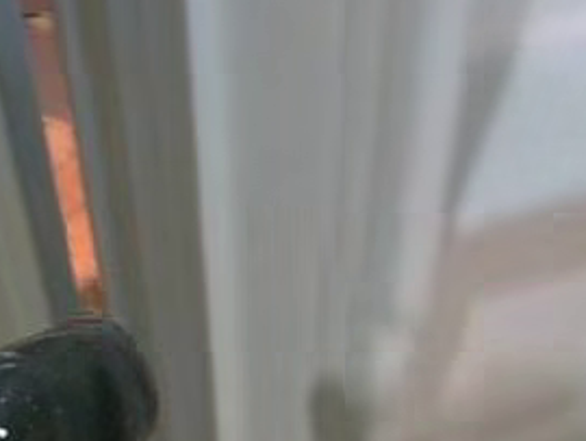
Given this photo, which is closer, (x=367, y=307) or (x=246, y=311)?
(x=367, y=307)

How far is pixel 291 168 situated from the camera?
228 millimetres

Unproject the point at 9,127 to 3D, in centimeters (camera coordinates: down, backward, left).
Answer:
(-2.7, -27.3, 8.4)

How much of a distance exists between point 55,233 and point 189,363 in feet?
0.219

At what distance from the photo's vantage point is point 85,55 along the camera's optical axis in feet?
0.829

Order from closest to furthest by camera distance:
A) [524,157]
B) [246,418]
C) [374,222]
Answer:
[374,222]
[524,157]
[246,418]

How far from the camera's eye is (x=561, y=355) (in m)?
0.440

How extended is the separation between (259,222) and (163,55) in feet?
0.170

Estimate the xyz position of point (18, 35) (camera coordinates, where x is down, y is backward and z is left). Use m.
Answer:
(-0.050, -0.255, 0.075)

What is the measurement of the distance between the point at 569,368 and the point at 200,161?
0.896 feet

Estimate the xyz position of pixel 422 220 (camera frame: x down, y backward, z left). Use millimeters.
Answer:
(0, -207, -31)

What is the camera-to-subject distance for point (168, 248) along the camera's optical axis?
290mm

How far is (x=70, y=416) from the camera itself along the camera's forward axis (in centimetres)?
8.0

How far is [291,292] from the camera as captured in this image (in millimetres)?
254

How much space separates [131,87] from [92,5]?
24 millimetres

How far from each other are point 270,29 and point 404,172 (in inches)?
1.84

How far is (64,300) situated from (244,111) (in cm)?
12.4

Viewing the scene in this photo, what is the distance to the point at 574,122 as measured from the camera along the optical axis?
0.874 feet

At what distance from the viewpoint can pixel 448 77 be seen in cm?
18.3

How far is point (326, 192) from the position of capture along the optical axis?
222 mm

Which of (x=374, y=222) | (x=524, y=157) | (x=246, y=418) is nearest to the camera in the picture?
(x=374, y=222)

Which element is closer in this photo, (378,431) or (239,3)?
(239,3)

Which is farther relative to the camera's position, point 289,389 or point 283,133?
point 289,389
